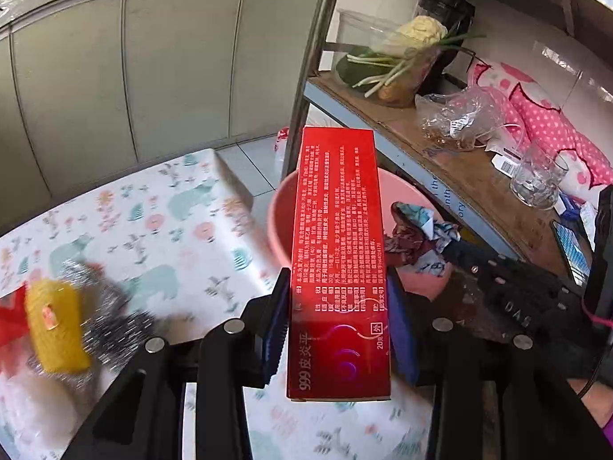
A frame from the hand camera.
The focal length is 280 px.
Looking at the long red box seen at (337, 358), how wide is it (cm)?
About 3.8 cm
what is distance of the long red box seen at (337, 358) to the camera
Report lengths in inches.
About 3.7 in
